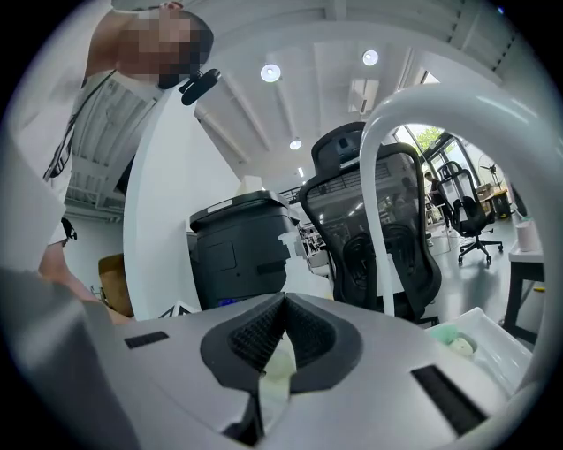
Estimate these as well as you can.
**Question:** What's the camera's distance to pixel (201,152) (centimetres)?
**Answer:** 205.7 centimetres

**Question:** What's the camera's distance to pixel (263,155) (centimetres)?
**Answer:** 612.9 centimetres

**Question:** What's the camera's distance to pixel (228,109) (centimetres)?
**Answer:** 404.6 centimetres

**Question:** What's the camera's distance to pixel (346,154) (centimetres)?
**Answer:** 41.3 centimetres

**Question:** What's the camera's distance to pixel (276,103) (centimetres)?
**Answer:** 418.9 centimetres

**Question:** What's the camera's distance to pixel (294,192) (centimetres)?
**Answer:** 639.1 centimetres

